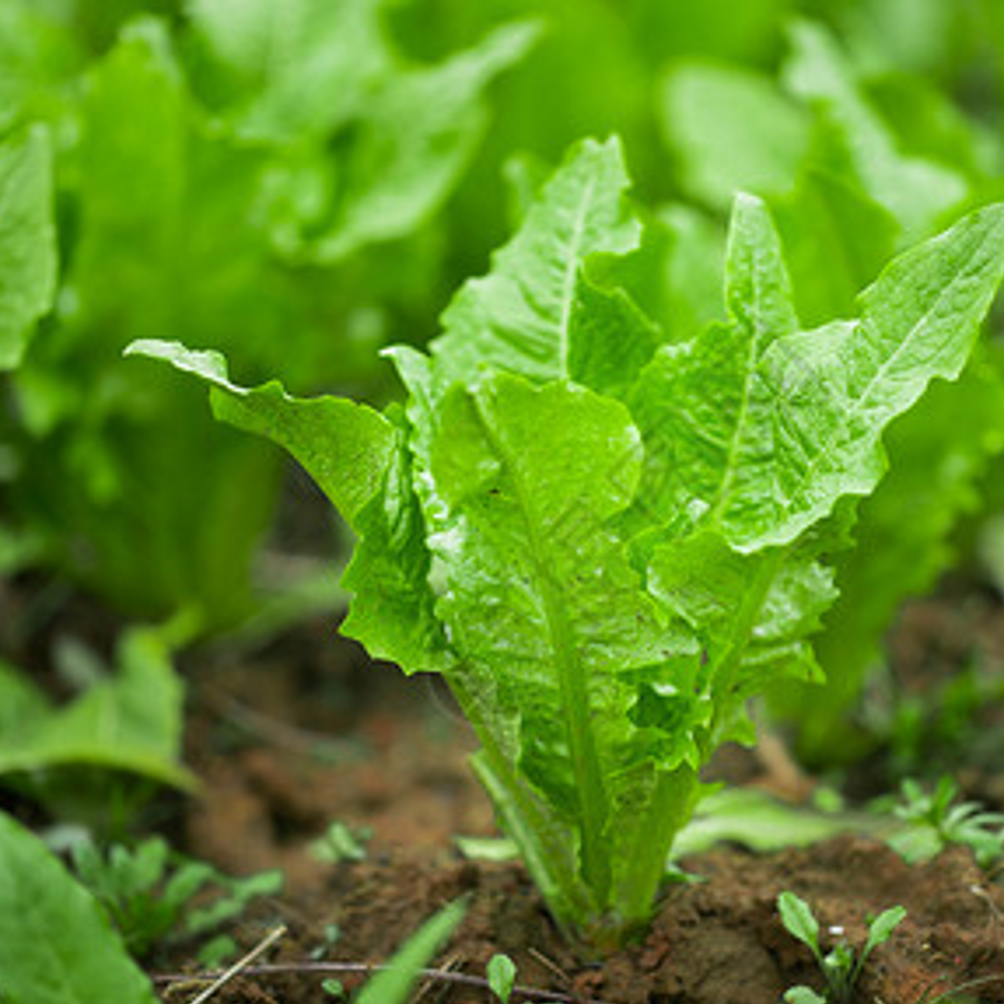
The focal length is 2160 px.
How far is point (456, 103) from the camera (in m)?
0.777
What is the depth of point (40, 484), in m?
0.812
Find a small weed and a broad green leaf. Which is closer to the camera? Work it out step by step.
Small weed: pixel (166, 897), depth ~ 65.0 cm
Broad green leaf: pixel (550, 585), depth ~ 55.3 cm
Comparison: 55.3 < 65.0
Answer: broad green leaf
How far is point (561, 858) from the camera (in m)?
0.591
